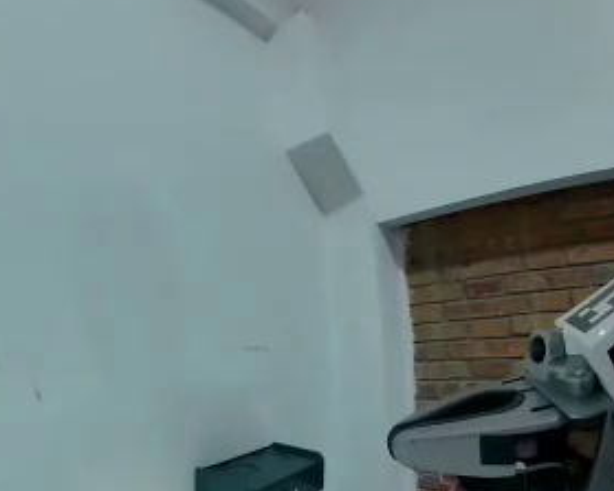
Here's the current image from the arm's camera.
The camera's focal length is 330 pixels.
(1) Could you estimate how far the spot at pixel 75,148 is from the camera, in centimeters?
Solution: 50.6 cm
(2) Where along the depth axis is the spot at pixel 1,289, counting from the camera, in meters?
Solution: 0.339 m
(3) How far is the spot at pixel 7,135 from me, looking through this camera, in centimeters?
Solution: 40.9 cm
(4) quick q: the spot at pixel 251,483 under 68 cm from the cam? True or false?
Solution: True
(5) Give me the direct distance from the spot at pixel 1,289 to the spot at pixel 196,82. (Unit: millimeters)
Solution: 694 mm
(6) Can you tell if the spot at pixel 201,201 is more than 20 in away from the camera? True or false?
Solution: True
